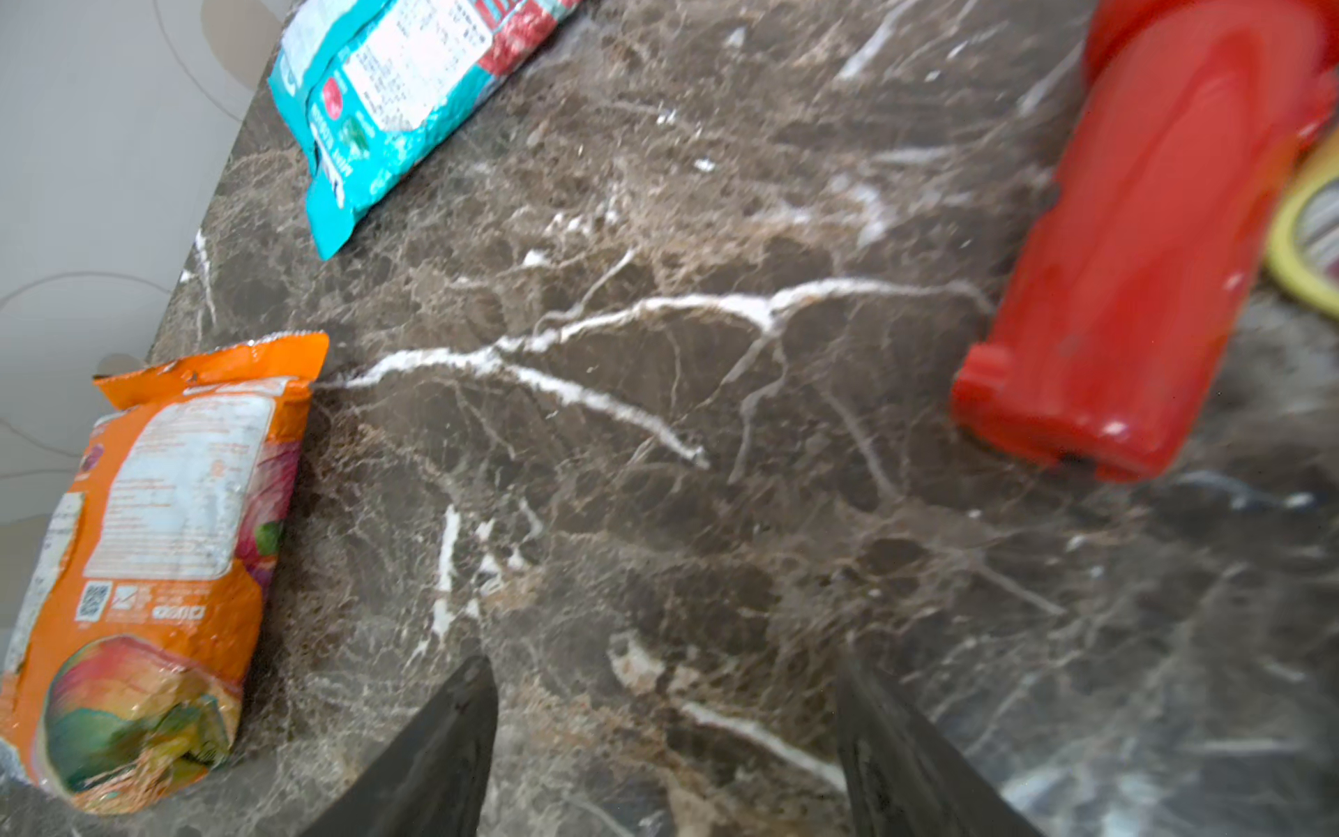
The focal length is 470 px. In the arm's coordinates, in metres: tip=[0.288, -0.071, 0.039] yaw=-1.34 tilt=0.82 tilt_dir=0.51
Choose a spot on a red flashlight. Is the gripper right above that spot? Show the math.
Red flashlight: at (1145, 253)
Spot straight below the gripper: (699, 657)
Gap right in the image: about 0.095 m
Gap up in the image: about 0.071 m
Image right, in the arm's axes = (cos(yaw), sin(yaw)) = (cos(-1.34), sin(-1.34)) = (0.229, -0.973)
Image up, in the arm's axes = (-sin(yaw), cos(yaw)) = (0.973, 0.229)
Move = gap right * image right + gap up * image up = 0.095 * (0.229, -0.973) + 0.071 * (0.973, 0.229) = (0.091, -0.076) m
New position = tip + move = (0.288, -0.071) + (0.091, -0.076) = (0.379, -0.147) m
Distance to move = sqrt(0.091^2 + (-0.076)^2) = 0.119 m
Lined up (within 0.02 m)? 0.119 >= 0.02, so no
